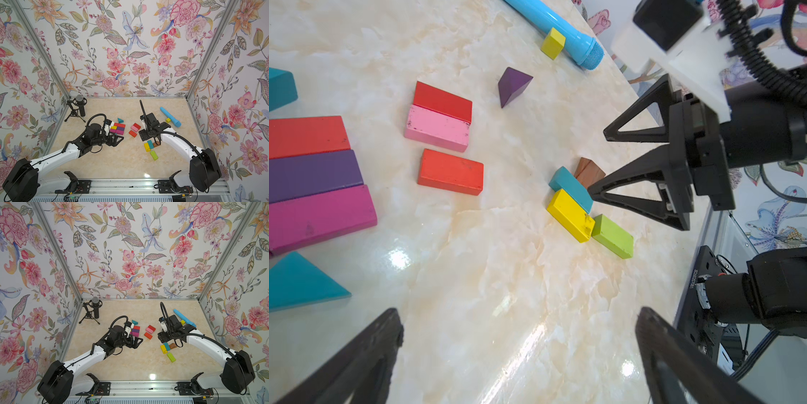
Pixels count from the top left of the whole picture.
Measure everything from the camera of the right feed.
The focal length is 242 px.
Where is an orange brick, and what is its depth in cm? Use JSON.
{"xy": [450, 172], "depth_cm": 22.8}
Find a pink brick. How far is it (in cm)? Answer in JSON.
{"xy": [438, 129], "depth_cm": 24.2}
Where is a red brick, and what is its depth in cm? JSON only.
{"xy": [443, 101], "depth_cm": 25.6}
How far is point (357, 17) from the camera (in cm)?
25.9
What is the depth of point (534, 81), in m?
0.38
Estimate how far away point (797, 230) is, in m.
0.52
